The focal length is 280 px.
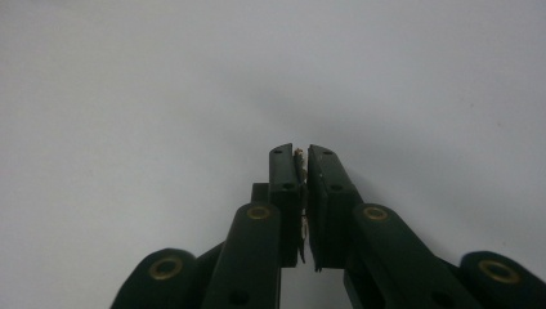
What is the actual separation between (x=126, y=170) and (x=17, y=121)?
0.07 meters

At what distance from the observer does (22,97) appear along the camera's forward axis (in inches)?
5.88

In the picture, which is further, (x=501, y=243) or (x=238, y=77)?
(x=238, y=77)

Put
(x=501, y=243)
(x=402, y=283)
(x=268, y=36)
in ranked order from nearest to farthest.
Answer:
(x=402, y=283)
(x=501, y=243)
(x=268, y=36)

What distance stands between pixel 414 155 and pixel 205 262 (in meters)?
0.11

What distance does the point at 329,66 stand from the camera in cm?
15.2

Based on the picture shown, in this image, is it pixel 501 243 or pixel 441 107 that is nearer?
pixel 501 243

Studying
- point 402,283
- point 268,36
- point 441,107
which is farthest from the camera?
point 268,36

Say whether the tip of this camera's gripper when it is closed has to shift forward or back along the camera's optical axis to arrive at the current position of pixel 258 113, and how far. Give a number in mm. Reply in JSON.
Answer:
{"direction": "forward", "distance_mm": 29}

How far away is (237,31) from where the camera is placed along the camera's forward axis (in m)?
0.16

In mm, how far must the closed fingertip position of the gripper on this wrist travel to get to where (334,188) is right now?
37

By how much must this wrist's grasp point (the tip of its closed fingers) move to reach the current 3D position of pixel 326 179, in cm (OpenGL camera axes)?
(0.6, -0.1, 3.4)

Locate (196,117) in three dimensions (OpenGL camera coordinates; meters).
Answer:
(-0.039, 0.018, -0.142)

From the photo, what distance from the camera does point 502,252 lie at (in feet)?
0.37

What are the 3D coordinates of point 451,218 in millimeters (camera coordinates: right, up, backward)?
(77, -28, -120)

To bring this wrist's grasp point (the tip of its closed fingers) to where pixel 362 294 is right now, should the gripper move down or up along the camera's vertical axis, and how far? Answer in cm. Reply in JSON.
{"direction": "down", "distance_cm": 2.6}

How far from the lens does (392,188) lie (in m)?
0.12

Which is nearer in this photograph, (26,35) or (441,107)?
(441,107)

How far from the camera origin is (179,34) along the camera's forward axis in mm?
164

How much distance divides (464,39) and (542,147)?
0.07 m

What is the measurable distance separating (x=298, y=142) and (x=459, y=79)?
9.3 cm

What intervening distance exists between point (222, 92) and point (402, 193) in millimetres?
101

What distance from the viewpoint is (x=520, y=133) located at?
134mm

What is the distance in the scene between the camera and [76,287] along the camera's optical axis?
0.11 meters

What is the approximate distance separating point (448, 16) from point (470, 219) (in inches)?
4.71

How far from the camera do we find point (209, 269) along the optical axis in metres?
0.06

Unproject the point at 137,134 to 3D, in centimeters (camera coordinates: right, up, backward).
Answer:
(-6.7, 1.0, -13.9)
